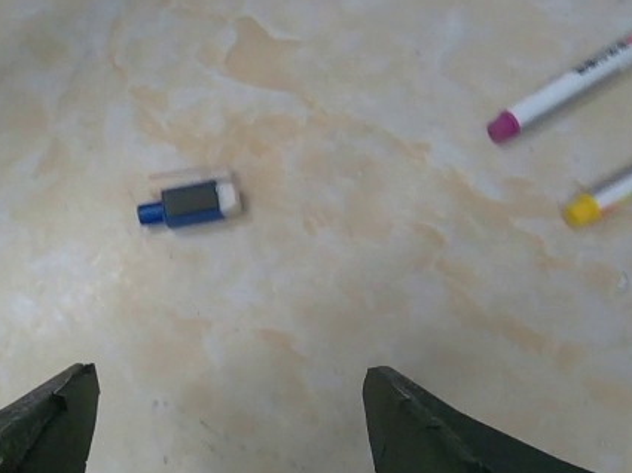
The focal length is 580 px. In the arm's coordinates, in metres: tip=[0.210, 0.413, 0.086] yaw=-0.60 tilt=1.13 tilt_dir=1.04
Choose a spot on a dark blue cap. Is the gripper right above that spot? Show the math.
Dark blue cap: at (189, 204)
Spot straight below the gripper: (261, 401)
Error right in the image ≈ -0.026 m
Error up in the image ≈ 0.074 m
Image right, in the arm's axes = (cos(yaw), sin(yaw)) = (cos(-0.60), sin(-0.60)) = (0.825, -0.565)
Image up, in the arm's axes = (-sin(yaw), cos(yaw)) = (0.565, 0.825)
Move = error right · image right + error up · image up = -0.026 · (0.825, -0.565) + 0.074 · (0.565, 0.825) = (0.020, 0.076) m
New position = tip + move = (0.210, 0.413) + (0.020, 0.076) = (0.230, 0.489) m
Length of the move = √(0.020² + 0.076²) = 0.079 m
Lined up (within 0.02 m)? 0.079 ≥ 0.02, so no
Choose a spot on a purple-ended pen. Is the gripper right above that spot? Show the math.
Purple-ended pen: at (604, 63)
Spot straight below the gripper: (261, 401)
Error right in the image ≈ 0.130 m
Error up in the image ≈ 0.122 m
Image right, in the arm's axes = (cos(yaw), sin(yaw)) = (cos(-0.60), sin(-0.60)) = (0.825, -0.565)
Image up, in the arm's axes = (-sin(yaw), cos(yaw)) = (0.565, 0.825)
Move = error right · image right + error up · image up = 0.130 · (0.825, -0.565) + 0.122 · (0.565, 0.825) = (0.176, 0.027) m
New position = tip + move = (0.210, 0.413) + (0.176, 0.027) = (0.386, 0.440) m
Length of the move = √(0.176² + 0.027²) = 0.178 m
Lined up (within 0.02 m)? 0.178 ≥ 0.02, so no
